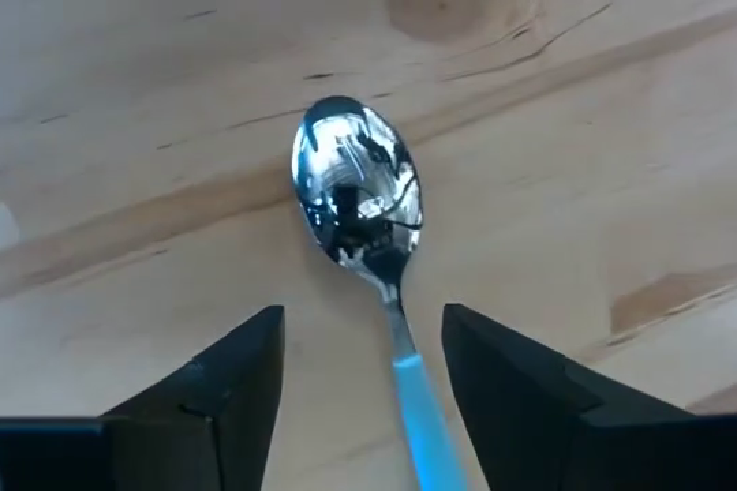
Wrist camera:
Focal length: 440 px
Q: Identify whether the thin silver spoon handle @ column 438, row 461 is left or right of the gripper in the image.
A: Right
Q: Tell me the along-axis distance from the gripper's tips to the thin silver spoon handle @ column 438, row 461.
A: About 0.6 centimeters
